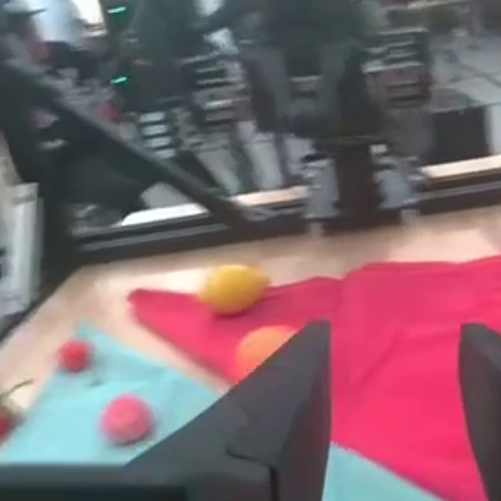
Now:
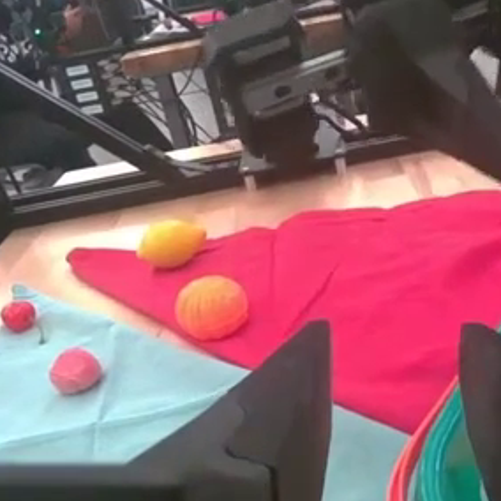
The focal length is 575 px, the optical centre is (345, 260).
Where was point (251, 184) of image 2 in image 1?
[317, 231]
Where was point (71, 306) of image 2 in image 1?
[128, 348]
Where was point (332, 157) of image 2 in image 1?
[400, 208]
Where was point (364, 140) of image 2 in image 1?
[435, 191]
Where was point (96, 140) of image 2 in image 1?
[167, 182]
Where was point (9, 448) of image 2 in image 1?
hidden
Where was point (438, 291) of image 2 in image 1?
out of view
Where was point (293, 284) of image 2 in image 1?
[359, 340]
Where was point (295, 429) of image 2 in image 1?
on the gripper
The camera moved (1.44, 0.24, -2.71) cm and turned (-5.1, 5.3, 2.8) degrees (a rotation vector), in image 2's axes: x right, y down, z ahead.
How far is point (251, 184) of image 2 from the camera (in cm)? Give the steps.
Same point in image 1: (317, 231)
Lens distortion: small
With the camera's turn undone = (317, 231) rotated by (5.1, -5.3, -2.8) degrees = (260, 182)
Parallax in x = 260 - 251 = 9 px, too small to triangulate
Depth ≈ 66.1 cm
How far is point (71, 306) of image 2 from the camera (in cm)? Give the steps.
Same point in image 1: (128, 348)
Lens distortion: small
With the camera's turn undone = (128, 348) rotated by (5.1, -5.3, -2.8) degrees = (71, 311)
Parallax in y = 311 - 306 = 5 px, too small to triangulate
Depth ≈ 48.6 cm
